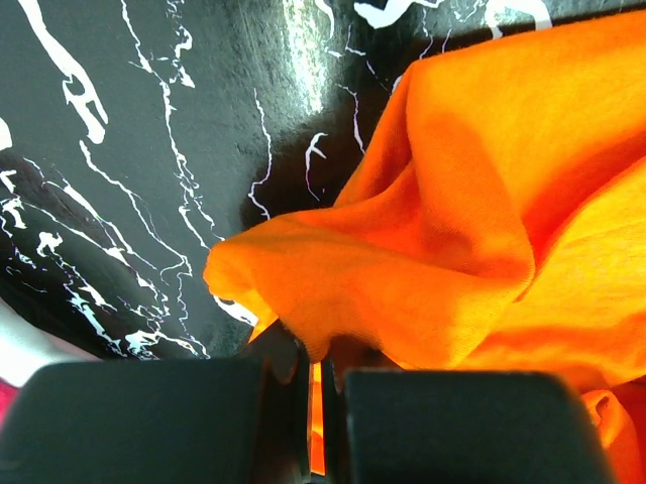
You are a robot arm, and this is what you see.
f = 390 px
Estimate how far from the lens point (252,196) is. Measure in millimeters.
155 millimeters.
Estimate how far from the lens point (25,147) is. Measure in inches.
6.2 inches.
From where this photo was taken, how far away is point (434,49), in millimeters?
112 millimeters.
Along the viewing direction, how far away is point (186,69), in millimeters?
126 millimeters.
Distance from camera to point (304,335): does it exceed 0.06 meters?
Yes.
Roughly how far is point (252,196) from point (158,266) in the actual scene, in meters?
0.070 meters.
